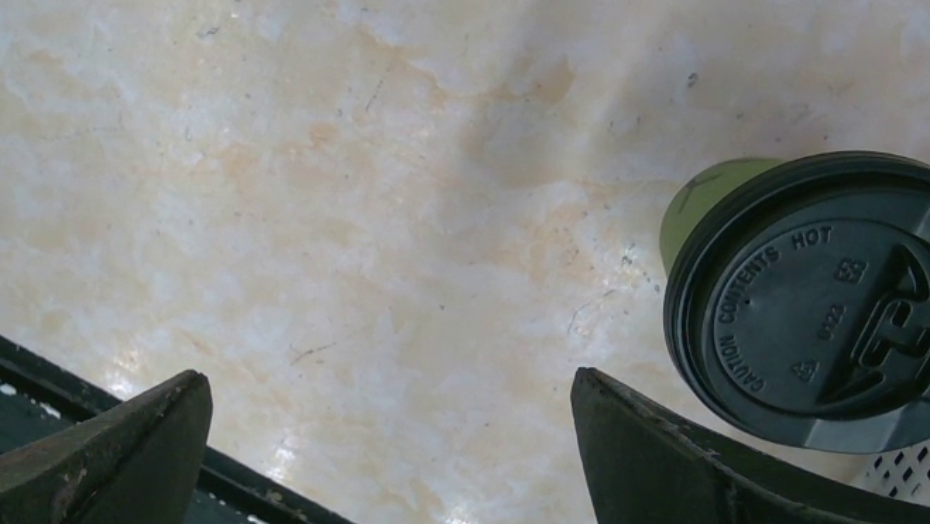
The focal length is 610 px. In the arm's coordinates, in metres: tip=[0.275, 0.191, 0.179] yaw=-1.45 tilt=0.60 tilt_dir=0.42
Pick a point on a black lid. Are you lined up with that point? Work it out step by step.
Black lid: pixel (836, 298)
Going straight down, the gripper lands at: (463, 242)
Gap right in the image ≈ 0.116 m
Gap up in the image ≈ 0.014 m (as if seen from straight overhead; perspective puts the point's pixel below the landing spot)
Image right, in the arm's axes = (cos(yaw), sin(yaw)) = (cos(-1.45), sin(-1.45)) = (0.121, -0.993)
Image up, in the arm's axes = (-sin(yaw), cos(yaw)) = (0.993, 0.121)
Move = gap right · image right + gap up · image up = 0.116 · (0.121, -0.993) + 0.014 · (0.993, 0.121) = (0.028, -0.113) m
Goal = tip + move = (0.275, 0.191) + (0.028, -0.113) = (0.303, 0.078) m
Distance to move = √(0.028² + (-0.113)²) = 0.116 m
Lined up (within 0.02 m)? 0.116 ≥ 0.02, so no
